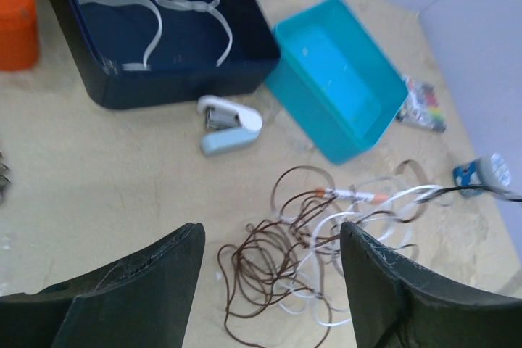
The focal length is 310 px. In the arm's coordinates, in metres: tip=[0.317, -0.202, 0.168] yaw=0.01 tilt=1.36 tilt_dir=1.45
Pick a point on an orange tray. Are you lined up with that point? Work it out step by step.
Orange tray: pixel (6, 17)
Where the gripper would land, going straight down: (182, 277)
Error right in the image ≈ -0.155 m
Error up in the image ≈ 0.138 m
Image right, in the arm's axes = (cos(yaw), sin(yaw)) = (cos(0.01), sin(0.01)) = (1.000, 0.010)
Image up, in the arm's axes = (-sin(yaw), cos(yaw)) = (-0.010, 1.000)
Move = error right * image right + error up * image up = -0.155 * (1.000, 0.010) + 0.138 * (-0.010, 1.000) = (-0.156, 0.136) m
Target = tip + move = (0.317, -0.202) + (-0.156, 0.136) = (0.161, -0.066) m
Length of the move = sqrt((-0.156)^2 + 0.136^2) = 0.207 m
Lined up (within 0.02 m)? 0.207 >= 0.02, so no
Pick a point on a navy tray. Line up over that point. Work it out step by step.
Navy tray: pixel (109, 32)
Where the gripper would land, going straight down: (182, 277)
Error right in the image ≈ -0.109 m
Error up in the image ≈ 0.211 m
Image right, in the arm's axes = (cos(yaw), sin(yaw)) = (cos(0.01), sin(0.01)) = (1.000, 0.010)
Image up, in the arm's axes = (-sin(yaw), cos(yaw)) = (-0.010, 1.000)
Move = error right * image right + error up * image up = -0.109 * (1.000, 0.010) + 0.211 * (-0.010, 1.000) = (-0.111, 0.210) m
Target = tip + move = (0.317, -0.202) + (-0.111, 0.210) = (0.206, 0.008) m
Length of the move = sqrt((-0.111)^2 + 0.210^2) = 0.238 m
Lined up to begin with (within 0.02 m)? 0.238 >= 0.02, so no
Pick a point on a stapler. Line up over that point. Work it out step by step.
Stapler: pixel (234, 119)
Where the gripper would land, going straight down: (182, 277)
Error right in the image ≈ 0.021 m
Error up in the image ≈ 0.153 m
Image right, in the arm's axes = (cos(yaw), sin(yaw)) = (cos(0.01), sin(0.01)) = (1.000, 0.010)
Image up, in the arm's axes = (-sin(yaw), cos(yaw)) = (-0.010, 1.000)
Move = error right * image right + error up * image up = 0.021 * (1.000, 0.010) + 0.153 * (-0.010, 1.000) = (0.019, 0.153) m
Target = tip + move = (0.317, -0.202) + (0.019, 0.153) = (0.336, -0.049) m
Length of the move = sqrt(0.019^2 + 0.153^2) = 0.154 m
Lined up to begin with (within 0.02 m)? 0.154 >= 0.02, so no
